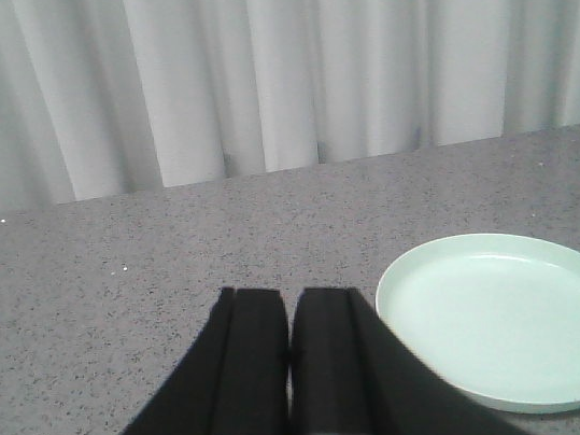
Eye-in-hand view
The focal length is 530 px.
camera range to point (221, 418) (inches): 3.0
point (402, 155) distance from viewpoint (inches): 26.8
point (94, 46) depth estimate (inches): 24.8
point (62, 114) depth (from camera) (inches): 24.6
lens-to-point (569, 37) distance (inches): 25.8
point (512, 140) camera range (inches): 26.8
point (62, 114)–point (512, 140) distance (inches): 22.0
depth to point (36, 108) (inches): 26.3
